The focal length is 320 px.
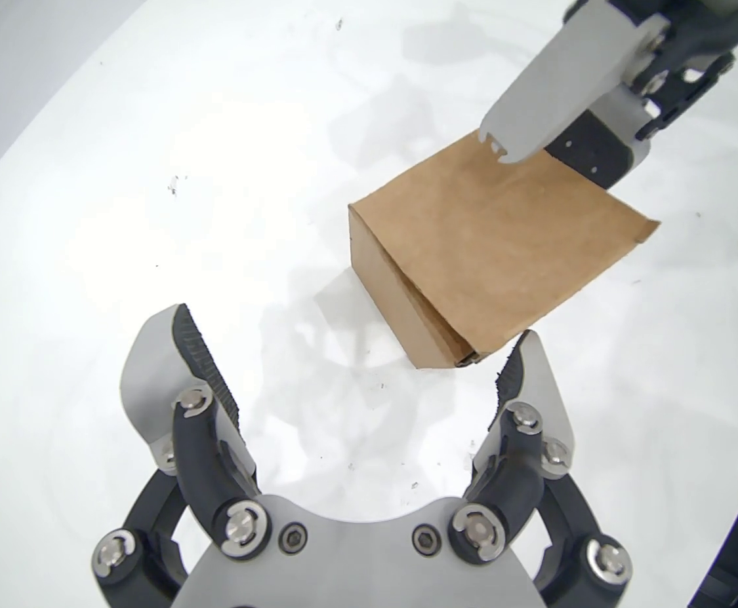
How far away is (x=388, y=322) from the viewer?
197mm

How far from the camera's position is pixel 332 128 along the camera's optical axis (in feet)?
0.733

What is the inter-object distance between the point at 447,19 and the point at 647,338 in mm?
280

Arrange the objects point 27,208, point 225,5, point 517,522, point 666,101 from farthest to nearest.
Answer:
1. point 225,5
2. point 27,208
3. point 666,101
4. point 517,522

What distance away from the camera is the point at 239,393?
187mm

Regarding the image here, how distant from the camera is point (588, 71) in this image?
8.5 centimetres

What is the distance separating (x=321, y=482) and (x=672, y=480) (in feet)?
0.759

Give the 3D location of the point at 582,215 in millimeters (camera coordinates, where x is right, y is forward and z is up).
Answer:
(85, 126, 35)

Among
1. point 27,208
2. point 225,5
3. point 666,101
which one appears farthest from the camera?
point 225,5

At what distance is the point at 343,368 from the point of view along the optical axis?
0.639 feet

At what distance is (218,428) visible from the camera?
0.238 feet

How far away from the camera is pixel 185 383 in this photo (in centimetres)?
7.6

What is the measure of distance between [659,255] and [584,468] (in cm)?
15.9

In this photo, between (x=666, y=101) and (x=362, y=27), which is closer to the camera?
(x=666, y=101)

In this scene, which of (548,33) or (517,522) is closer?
(517,522)

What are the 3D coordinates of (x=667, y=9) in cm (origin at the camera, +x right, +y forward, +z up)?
(7.8, 7.5, 7.7)

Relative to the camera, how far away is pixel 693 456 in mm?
197

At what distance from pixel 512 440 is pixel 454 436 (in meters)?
0.124

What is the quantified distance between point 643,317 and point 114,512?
365 millimetres

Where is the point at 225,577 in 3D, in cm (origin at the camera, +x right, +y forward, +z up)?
(-2.5, 4.9, -4.7)

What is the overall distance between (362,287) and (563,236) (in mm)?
114

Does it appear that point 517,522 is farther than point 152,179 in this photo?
No

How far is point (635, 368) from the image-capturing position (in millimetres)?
205
